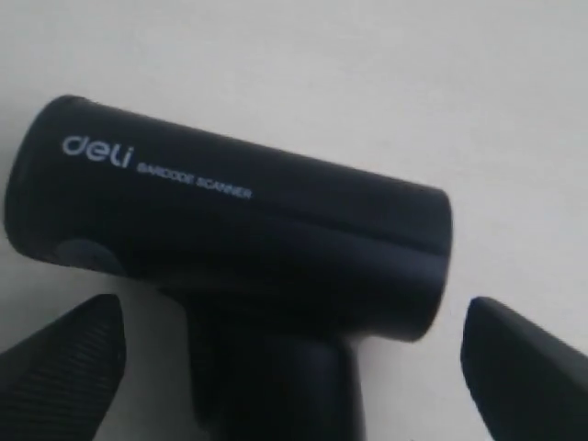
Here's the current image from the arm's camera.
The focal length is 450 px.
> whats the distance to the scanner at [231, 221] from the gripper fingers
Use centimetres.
around 4.1 centimetres
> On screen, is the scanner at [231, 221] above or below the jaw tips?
above
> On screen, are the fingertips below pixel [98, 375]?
no
